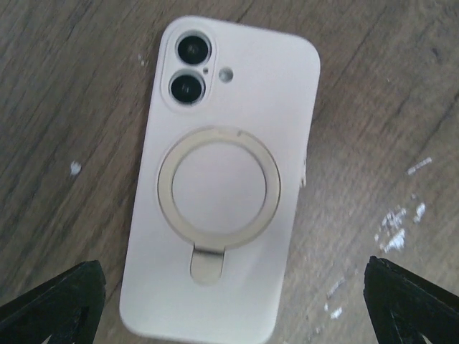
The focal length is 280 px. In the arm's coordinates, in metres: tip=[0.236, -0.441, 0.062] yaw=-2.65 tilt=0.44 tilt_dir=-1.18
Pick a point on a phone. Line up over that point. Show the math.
Phone: at (234, 86)
Spot straight below the gripper: (230, 249)
Offset right in the image ≈ 0.003 m
Offset up in the image ≈ 0.076 m
Image right, in the arm's axes = (cos(yaw), sin(yaw)) = (cos(-2.65), sin(-2.65)) = (-0.882, -0.472)
Image up, in the arm's axes = (-sin(yaw), cos(yaw)) = (0.472, -0.882)
Move = offset right × image right + offset up × image up = 0.003 × (-0.882, -0.472) + 0.076 × (0.472, -0.882) = (0.033, -0.068) m
New position = tip + move = (0.236, -0.441) + (0.033, -0.068) = (0.269, -0.509) m
Distance to move = √(0.033² + (-0.068)²) = 0.076 m
Lined up already (within 0.02 m)? 0.076 ≥ 0.02, so no
